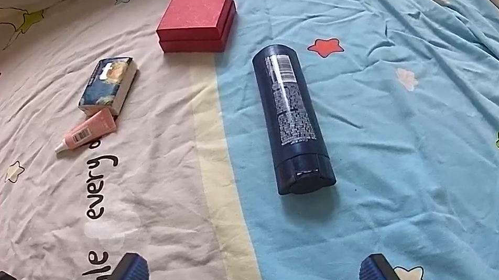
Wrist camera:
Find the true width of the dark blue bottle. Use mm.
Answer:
39
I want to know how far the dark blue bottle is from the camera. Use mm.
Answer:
241
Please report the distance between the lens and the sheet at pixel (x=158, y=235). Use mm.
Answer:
249
